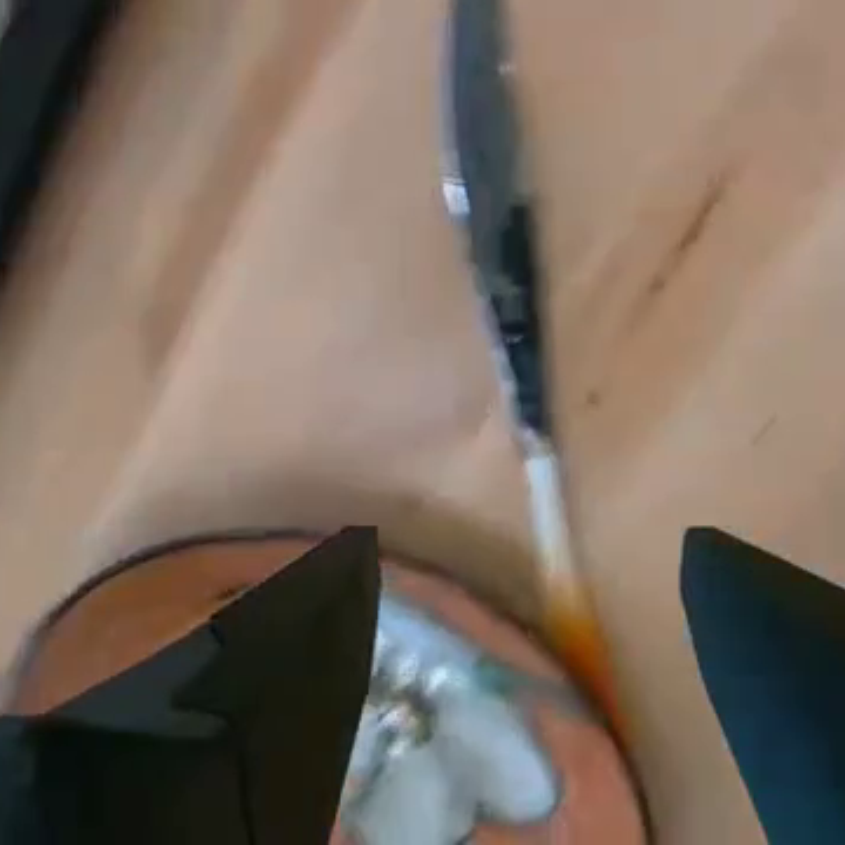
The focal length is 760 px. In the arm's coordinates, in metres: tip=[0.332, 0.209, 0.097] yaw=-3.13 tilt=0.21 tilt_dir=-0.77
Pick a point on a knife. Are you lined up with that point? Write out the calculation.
Knife: pixel (508, 374)
Spot straight below the gripper: (555, 427)
Error right in the image ~ -0.013 m
Error up in the image ~ 0.015 m
Image right, in the arm's axes = (cos(yaw), sin(yaw)) = (cos(-3.13), sin(-3.13)) = (-1.000, -0.012)
Image up, in the arm's axes = (-sin(yaw), cos(yaw)) = (0.012, -1.000)
Move = error right * image right + error up * image up = -0.013 * (-1.000, -0.012) + 0.015 * (0.012, -1.000) = (0.013, -0.015) m
Target = tip + move = (0.332, 0.209) + (0.013, -0.015) = (0.345, 0.194) m
Distance to move = sqrt(0.013**2 + (-0.015)**2) = 0.01985 m
Lined up (within 0.02 m)? 0.01985 < 0.02, so yes
